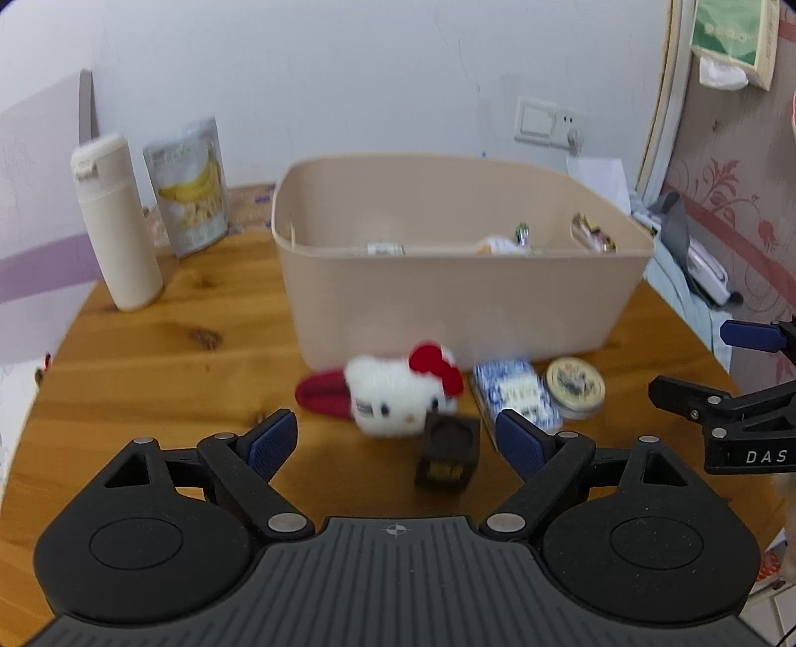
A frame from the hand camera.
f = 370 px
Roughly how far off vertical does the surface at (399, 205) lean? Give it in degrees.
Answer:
4°.
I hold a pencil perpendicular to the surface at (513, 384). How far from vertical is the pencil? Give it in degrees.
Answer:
1°.
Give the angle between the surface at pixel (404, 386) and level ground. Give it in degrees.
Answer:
31°.
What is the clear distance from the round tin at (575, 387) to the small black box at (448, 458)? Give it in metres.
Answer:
0.079 metres.
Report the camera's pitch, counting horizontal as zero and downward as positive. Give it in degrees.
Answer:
41°.
